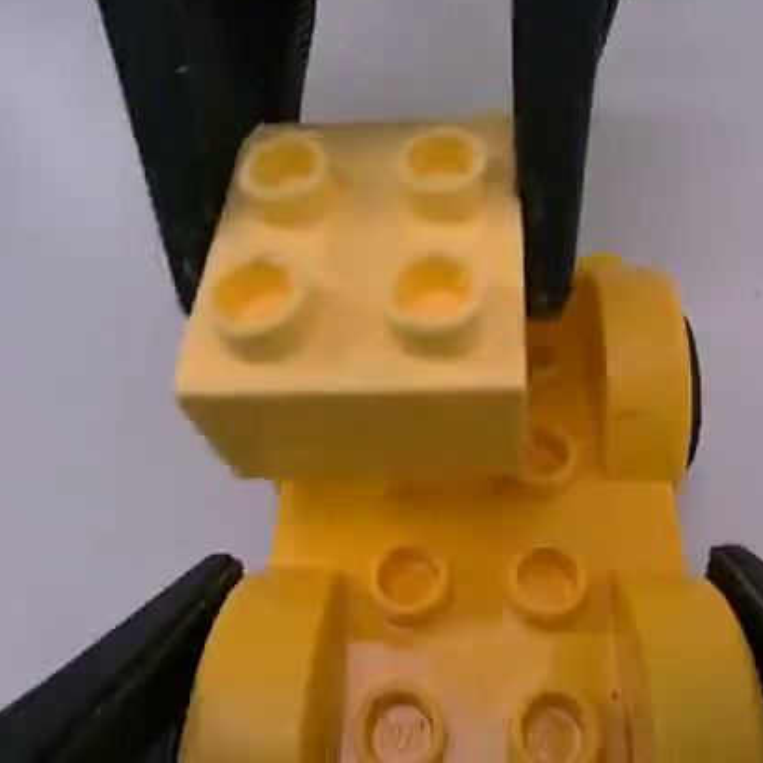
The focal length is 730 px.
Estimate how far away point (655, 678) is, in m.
0.071
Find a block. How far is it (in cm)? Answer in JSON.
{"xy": [354, 343], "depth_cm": 7.0}
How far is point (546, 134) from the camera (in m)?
0.075
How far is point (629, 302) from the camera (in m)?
0.100
